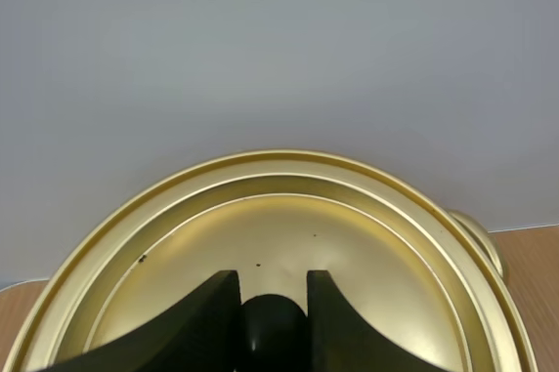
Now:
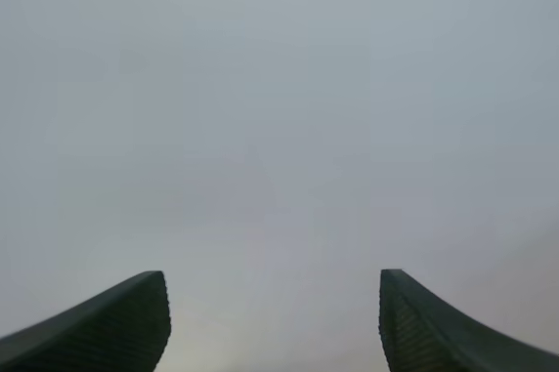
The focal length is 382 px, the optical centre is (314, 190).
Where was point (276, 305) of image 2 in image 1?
[451, 40]
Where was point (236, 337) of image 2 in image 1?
[366, 109]
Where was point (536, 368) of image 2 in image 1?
on the gripper
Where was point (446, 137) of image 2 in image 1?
out of view
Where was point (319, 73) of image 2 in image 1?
out of view
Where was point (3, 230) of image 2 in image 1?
out of view
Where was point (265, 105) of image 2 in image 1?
out of view
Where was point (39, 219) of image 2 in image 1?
out of view
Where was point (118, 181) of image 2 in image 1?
out of view
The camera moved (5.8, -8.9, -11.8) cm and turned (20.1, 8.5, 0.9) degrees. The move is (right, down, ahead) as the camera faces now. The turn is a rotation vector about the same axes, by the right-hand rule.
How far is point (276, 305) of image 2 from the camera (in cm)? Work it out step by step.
Same point in image 1: (451, 40)
Lens distortion: small
Corrected for the turn = (451, 40) rotated by (-20.1, -8.5, -0.9) degrees = (381, 183)
Parallax in y = 183 - 305 = -122 px
Pixels from centre = 183 - 190 = -7 px
Depth = (focal length * move down - pixels from centre * move ahead) / parallax = (382 * (-8.9) - (-7) * (-11.8)) / (-122) = (-3399.8 - 82.6) / (-122) = -3482.4 / (-122) = 28.5 cm
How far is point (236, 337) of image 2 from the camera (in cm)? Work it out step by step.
Same point in image 1: (366, 109)
Lens distortion: small
Corrected for the turn = (366, 109) rotated by (-20.1, -8.5, -0.9) degrees = (308, 245)
Parallax in y = 245 - 337 = -92 px
Pixels from centre = 245 - 190 = 55 px
Depth = (focal length * move down - pixels from centre * move ahead) / parallax = (382 * (-8.9) - 55 * (-11.8)) / (-92) = (-3399.8 - (-649)) / (-92) = -2750.8 / (-92) = 29.9 cm
